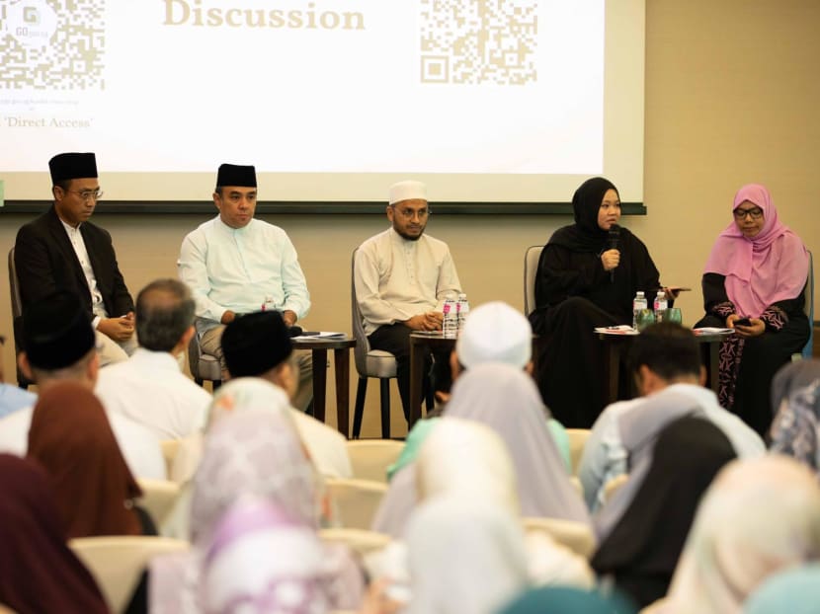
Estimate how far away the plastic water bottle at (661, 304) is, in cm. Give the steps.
Opposite edges: (660, 290), (661, 321)
Real size ≈ 14.5 cm
Apparent size = sqrt((661 - 660)^2 + (321 - 290)^2) = 31 px
Focal length ≈ 2040 px
Distance from the camera = focal length * real size / apparent size = 2040 * 14.5 / 31 = 954.2 cm
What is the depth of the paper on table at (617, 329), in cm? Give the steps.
Opposite edges: (594, 329), (639, 331)
Real size ≈ 19.9 cm
Apparent size = sqrt((639 - 594)^2 + (331 - 329)^2) = 45 px
Distance from the camera = focal length * real size / apparent size = 2040 * 19.9 / 45 = 902.1 cm
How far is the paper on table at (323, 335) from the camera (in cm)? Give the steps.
Opposite edges: (293, 336), (347, 335)
Real size ≈ 24.4 cm
Apparent size = sqrt((347 - 293)^2 + (336 - 335)^2) = 54 px
Distance from the camera = focal length * real size / apparent size = 2040 * 24.4 / 54 = 921.8 cm
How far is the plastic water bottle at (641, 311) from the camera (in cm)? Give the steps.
Opposite edges: (639, 291), (639, 331)
Real size ≈ 18.8 cm
Apparent size = 331 - 291 = 40 px
Distance from the camera = focal length * real size / apparent size = 2040 * 18.8 / 40 = 958.8 cm
